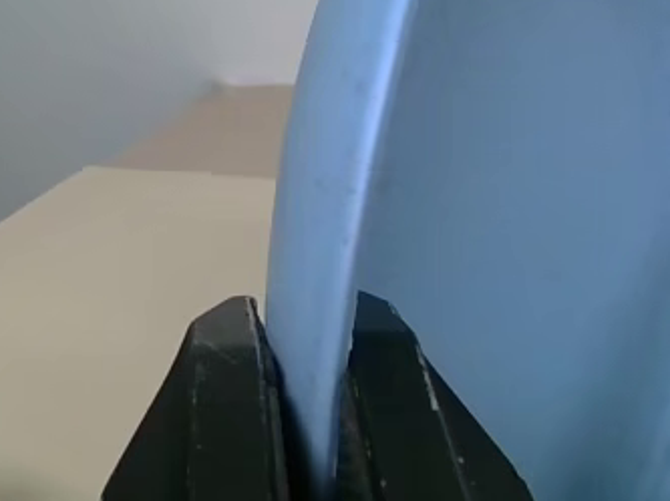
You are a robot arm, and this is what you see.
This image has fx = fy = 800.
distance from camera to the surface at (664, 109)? approximately 19.6 cm
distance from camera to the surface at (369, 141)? approximately 7.0 cm
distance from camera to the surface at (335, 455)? approximately 6.9 cm
